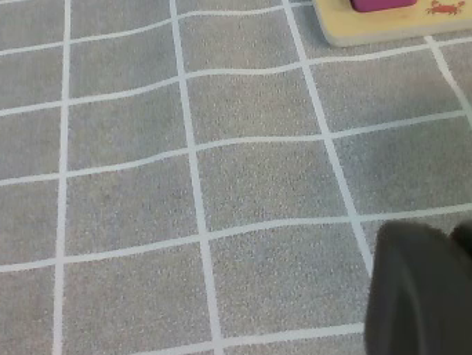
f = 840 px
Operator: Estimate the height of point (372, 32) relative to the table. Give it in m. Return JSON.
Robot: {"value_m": 0.000}
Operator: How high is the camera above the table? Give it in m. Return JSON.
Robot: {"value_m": 0.214}
